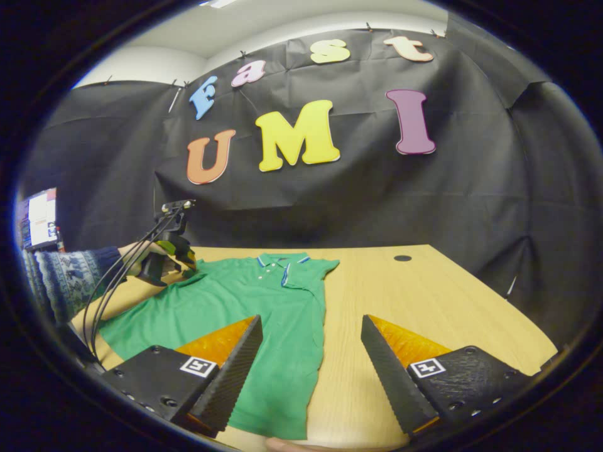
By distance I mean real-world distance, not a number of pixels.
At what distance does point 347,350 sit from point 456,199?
644 mm

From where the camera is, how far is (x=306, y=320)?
0.282 meters

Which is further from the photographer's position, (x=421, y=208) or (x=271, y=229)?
(x=271, y=229)

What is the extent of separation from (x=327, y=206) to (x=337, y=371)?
0.635 m

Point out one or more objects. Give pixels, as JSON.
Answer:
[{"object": "patterned sleeve", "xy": [68, 279]}]

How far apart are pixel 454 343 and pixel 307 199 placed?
687 millimetres

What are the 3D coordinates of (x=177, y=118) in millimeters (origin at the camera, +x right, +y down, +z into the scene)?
(-804, -781, 910)

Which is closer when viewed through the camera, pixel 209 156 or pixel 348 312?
pixel 348 312

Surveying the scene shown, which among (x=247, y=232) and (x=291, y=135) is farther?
(x=247, y=232)

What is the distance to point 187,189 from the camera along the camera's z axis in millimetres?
897

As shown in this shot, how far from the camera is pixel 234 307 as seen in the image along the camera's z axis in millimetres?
331

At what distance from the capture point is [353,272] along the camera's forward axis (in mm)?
471

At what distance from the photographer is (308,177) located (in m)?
0.739

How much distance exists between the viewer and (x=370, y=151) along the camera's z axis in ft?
2.082

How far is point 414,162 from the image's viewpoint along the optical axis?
1.929 feet

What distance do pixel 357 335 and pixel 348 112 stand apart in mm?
780

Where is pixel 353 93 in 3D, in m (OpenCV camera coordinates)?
(0.195, -0.601, 0.608)

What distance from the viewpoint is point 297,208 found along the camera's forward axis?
777 mm
